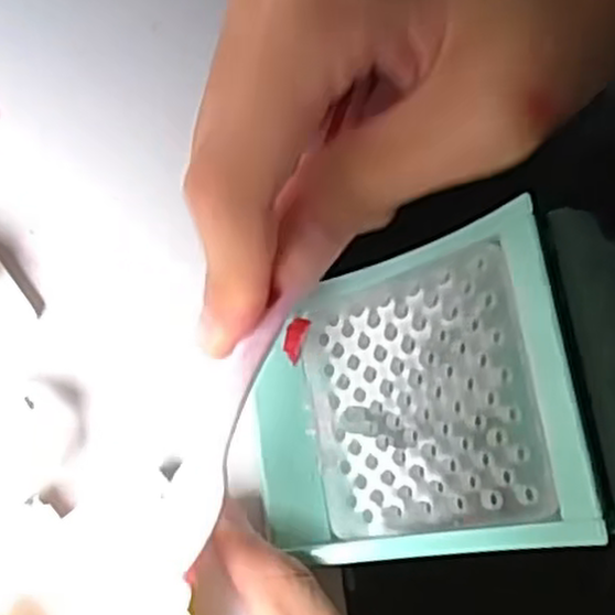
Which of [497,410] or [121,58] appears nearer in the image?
[497,410]

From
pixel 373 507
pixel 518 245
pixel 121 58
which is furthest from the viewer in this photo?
pixel 121 58

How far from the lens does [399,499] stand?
209 mm

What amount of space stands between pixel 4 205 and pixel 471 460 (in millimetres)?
153

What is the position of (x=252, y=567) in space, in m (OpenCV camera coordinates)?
(-0.013, 0.063, 0.198)

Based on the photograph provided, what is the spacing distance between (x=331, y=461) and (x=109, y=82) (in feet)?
0.455

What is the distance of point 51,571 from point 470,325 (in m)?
0.119

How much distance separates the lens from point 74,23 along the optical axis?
0.265 metres

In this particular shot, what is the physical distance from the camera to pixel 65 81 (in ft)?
0.849

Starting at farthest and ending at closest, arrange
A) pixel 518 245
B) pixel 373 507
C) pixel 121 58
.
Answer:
pixel 121 58 > pixel 373 507 > pixel 518 245

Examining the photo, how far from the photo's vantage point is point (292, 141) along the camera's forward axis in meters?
0.166

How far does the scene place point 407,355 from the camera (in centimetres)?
21.1

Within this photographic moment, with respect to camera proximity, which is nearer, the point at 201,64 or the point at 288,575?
the point at 288,575

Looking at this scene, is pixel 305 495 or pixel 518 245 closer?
pixel 518 245

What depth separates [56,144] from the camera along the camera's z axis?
0.251 meters

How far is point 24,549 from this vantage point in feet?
0.659

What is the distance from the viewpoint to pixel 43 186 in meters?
0.247

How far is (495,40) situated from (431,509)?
0.106 m

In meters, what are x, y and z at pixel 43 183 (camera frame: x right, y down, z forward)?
(-0.081, -0.038, 0.247)

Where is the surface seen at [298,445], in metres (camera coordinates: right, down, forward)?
(-0.003, 0.039, 0.229)

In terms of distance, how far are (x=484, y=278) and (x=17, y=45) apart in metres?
0.165

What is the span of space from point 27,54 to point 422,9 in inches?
5.85

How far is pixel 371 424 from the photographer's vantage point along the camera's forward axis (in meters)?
0.217
